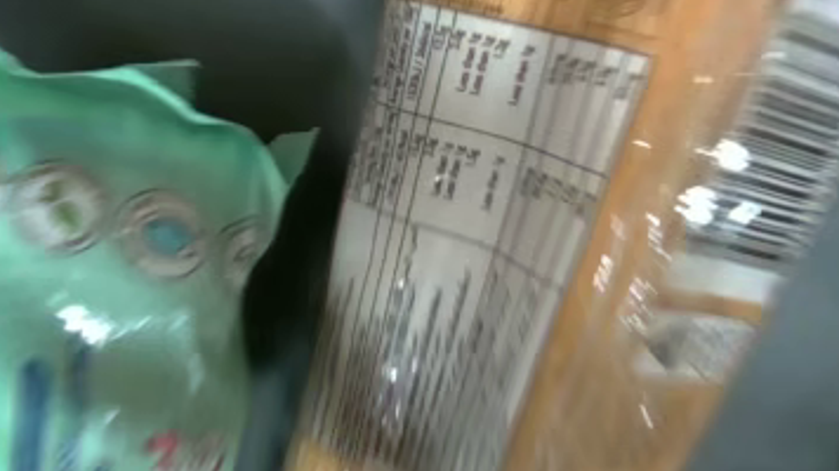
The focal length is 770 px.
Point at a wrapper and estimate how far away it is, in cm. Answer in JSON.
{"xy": [649, 55], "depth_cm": 10.1}
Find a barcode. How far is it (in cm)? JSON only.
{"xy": [785, 158], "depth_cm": 10.8}
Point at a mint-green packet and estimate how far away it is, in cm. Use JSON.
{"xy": [97, 220], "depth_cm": 11.7}
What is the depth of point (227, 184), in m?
0.123
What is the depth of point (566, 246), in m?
0.111
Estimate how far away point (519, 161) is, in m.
0.113
